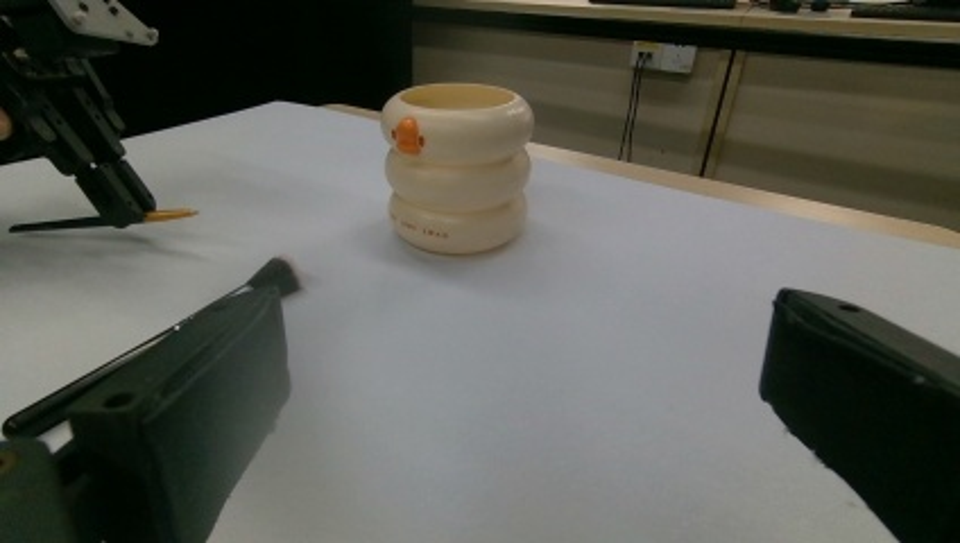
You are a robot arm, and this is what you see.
0.05 meters of clearance, enough for the cup? Write 1 for yes and 0 for no.
0
What's the range from the camera to the cup (metres)? Round it.
0.31 meters
Find the distance between the black brush located at (275, 274) and the cup located at (458, 170). Report lengths in metres. Round it.
0.13 meters
